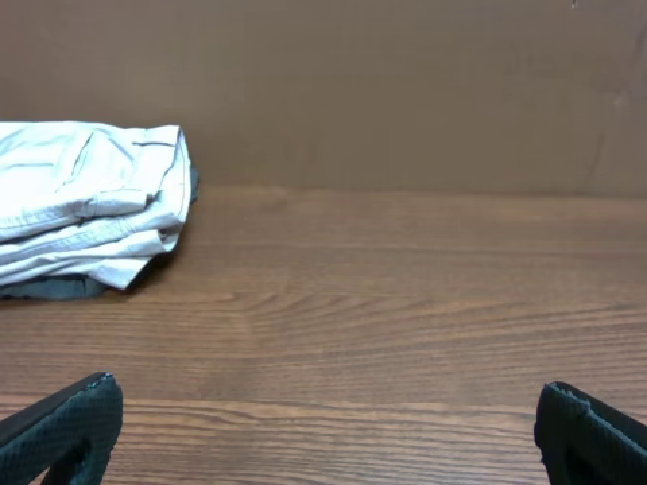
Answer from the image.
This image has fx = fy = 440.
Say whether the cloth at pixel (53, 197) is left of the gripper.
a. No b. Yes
b. Yes
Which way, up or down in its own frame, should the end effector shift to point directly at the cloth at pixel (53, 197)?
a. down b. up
a. down
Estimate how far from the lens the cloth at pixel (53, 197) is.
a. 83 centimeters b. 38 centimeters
b. 38 centimeters
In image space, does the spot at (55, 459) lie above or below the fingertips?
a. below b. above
a. below
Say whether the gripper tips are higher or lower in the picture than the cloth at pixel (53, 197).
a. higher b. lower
b. lower
